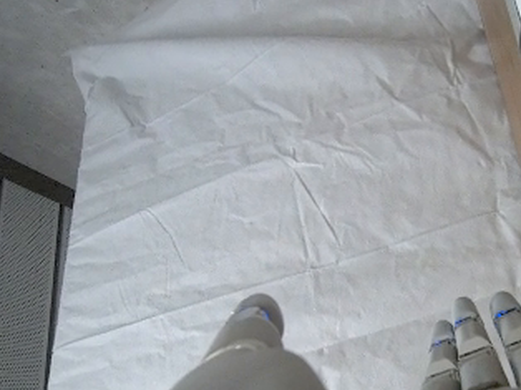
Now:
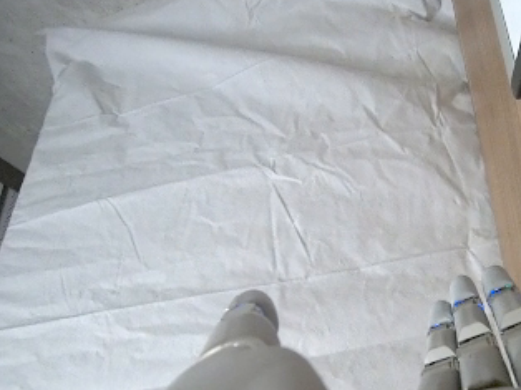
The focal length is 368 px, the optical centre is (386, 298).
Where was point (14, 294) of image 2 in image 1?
[82, 308]
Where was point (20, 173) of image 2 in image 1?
[72, 193]
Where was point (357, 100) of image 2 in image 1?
[369, 71]
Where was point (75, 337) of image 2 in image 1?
[138, 341]
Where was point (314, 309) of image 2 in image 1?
[348, 292]
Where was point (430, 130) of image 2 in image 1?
[447, 90]
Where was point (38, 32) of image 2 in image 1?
[64, 54]
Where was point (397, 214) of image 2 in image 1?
[421, 186]
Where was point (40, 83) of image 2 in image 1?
[74, 104]
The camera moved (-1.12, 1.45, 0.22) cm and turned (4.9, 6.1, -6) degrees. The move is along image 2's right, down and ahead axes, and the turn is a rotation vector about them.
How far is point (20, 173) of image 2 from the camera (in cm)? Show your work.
Same point in image 1: (72, 193)
Lens distortion: small, but non-square pixels can throw off triangulation
Depth ≈ 135.8 cm
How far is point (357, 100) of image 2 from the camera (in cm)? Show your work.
Same point in image 1: (369, 71)
Lens distortion: small, but non-square pixels can throw off triangulation
Depth ≈ 63.4 cm
